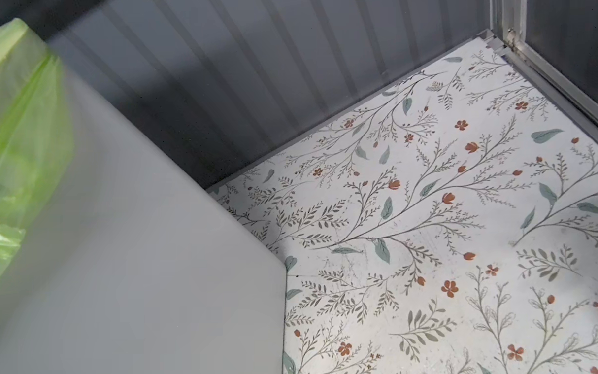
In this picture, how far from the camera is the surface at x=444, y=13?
49.8cm
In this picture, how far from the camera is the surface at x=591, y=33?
35.7cm
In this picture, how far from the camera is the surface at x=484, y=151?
38.4cm
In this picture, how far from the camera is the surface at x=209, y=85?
52.5cm
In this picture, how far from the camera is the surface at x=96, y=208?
23.1cm
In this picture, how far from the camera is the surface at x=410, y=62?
54.4cm
